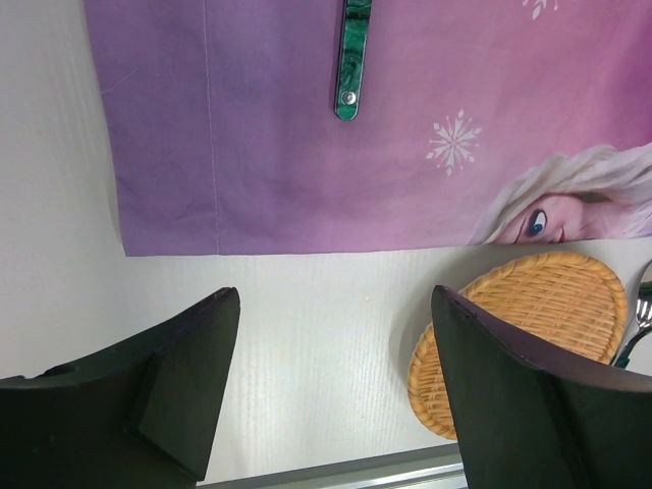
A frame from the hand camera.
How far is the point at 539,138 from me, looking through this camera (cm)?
23.8 centimetres.

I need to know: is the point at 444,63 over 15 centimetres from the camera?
Yes.

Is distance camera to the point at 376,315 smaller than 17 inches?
Yes.

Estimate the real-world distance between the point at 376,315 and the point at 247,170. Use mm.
133 millimetres.

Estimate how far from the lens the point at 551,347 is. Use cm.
8.8 centimetres.

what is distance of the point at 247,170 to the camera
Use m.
0.210 metres.

